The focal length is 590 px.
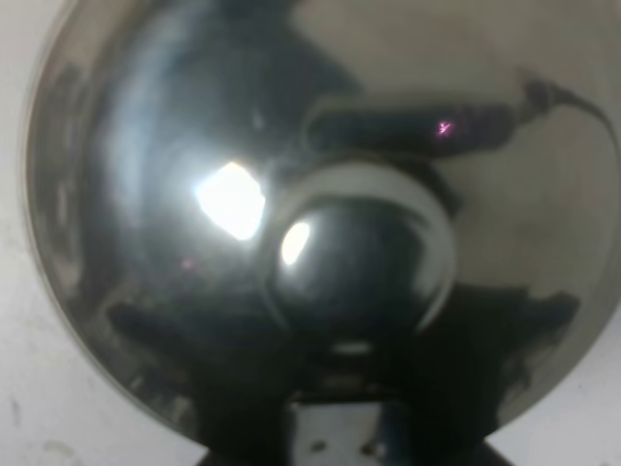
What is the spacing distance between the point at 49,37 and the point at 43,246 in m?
0.055

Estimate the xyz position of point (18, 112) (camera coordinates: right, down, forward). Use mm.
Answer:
(-78, -32, 158)

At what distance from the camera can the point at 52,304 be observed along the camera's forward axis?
0.541 ft

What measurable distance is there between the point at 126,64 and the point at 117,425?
101 mm

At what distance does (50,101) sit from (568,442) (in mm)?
182

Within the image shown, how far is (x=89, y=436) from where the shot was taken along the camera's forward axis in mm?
172

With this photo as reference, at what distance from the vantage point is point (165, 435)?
0.173m

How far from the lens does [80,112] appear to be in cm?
15.8

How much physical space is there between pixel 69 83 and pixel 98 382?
83 millimetres

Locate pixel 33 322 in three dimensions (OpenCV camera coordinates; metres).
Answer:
(-0.077, 0.024, 0.165)

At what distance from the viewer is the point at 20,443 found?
171 mm

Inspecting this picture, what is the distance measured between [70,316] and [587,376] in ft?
0.503

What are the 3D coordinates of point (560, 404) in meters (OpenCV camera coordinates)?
(0.076, 0.052, 0.184)

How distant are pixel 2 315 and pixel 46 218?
0.096 feet

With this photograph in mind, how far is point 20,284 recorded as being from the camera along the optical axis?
164 millimetres

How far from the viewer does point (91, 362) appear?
0.167 metres

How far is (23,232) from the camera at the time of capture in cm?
16.2

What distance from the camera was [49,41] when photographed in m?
0.155
